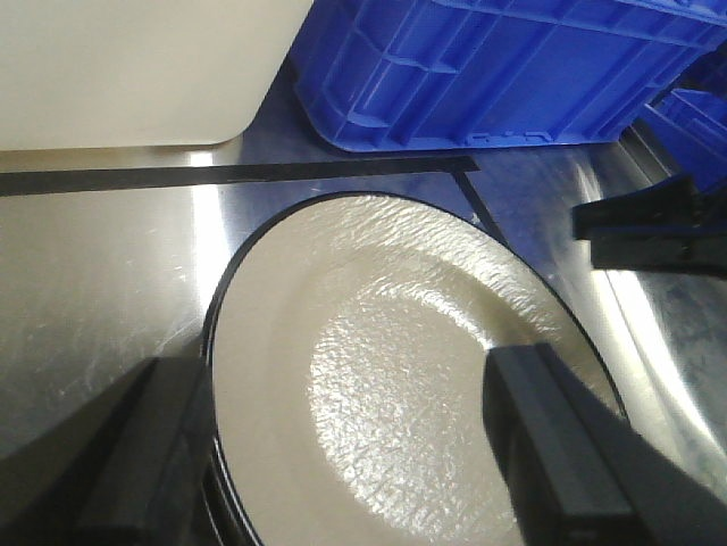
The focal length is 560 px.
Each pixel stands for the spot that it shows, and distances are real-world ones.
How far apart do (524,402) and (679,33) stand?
0.494 metres

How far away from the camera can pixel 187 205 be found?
1.106ft

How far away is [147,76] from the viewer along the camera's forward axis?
264 mm

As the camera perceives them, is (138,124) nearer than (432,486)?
No

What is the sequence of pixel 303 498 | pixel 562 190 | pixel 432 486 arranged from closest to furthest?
pixel 303 498
pixel 432 486
pixel 562 190

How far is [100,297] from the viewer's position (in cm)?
28.5

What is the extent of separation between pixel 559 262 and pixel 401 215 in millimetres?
218

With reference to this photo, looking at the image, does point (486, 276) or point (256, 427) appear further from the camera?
point (486, 276)

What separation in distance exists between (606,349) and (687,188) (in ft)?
0.511

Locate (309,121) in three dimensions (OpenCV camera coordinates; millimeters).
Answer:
(-35, -100, 433)

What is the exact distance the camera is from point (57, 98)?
0.250 metres

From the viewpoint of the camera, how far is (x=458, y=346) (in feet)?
1.013

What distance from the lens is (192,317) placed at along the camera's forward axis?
0.293 meters

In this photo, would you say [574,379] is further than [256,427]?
No

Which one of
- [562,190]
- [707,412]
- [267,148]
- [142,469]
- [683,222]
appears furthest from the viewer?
[562,190]

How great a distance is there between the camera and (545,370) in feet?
0.324

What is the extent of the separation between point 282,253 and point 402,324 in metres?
0.079

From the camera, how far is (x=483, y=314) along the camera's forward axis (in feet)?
1.051

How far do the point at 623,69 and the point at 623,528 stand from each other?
0.513 meters

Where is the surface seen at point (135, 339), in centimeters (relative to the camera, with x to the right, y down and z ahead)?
(-10.8, 4.3, 27.6)

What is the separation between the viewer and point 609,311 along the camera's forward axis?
18.34 inches

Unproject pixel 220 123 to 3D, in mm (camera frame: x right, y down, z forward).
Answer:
(-78, -74, 328)

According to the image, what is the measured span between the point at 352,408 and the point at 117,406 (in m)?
0.183
